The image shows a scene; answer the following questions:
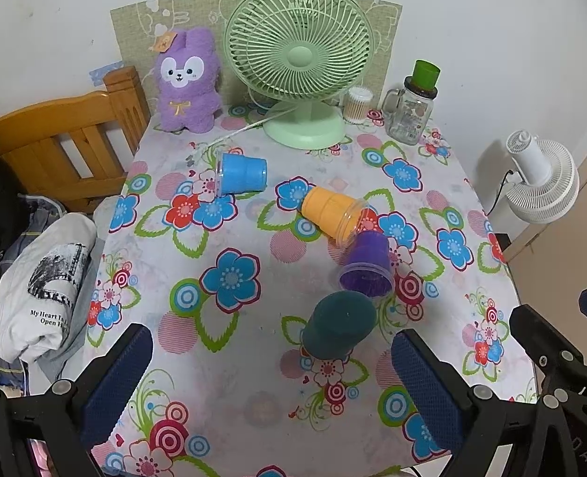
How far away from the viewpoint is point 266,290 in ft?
1.276

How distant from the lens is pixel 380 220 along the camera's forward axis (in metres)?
0.468

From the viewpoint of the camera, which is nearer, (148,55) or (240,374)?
(240,374)

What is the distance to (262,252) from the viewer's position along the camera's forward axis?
0.420m

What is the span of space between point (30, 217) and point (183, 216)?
713 millimetres

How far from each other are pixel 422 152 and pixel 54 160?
3.228 feet

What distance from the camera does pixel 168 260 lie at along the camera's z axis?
1.312 feet

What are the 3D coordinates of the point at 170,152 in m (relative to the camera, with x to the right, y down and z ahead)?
(-0.246, -0.177, 0.526)

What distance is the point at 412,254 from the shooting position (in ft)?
1.434

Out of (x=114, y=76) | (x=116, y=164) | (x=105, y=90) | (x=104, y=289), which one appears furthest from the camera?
(x=116, y=164)

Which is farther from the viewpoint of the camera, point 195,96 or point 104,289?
point 195,96

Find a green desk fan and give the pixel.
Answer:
[300,63]

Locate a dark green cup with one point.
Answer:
(338,323)

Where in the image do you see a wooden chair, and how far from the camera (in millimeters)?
(61, 147), 600 millimeters

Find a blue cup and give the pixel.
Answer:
[242, 173]

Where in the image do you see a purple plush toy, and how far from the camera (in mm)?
(185, 81), 469 mm

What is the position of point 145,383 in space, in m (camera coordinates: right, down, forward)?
(-0.189, 0.188, 0.302)

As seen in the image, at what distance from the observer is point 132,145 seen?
0.615 metres

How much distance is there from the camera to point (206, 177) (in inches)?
19.34

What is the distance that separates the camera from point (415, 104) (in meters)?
0.504

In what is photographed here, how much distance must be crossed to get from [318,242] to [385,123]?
14.68 inches

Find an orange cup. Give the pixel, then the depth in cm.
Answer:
(331, 210), 39.8 cm

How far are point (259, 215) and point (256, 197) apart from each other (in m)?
0.038
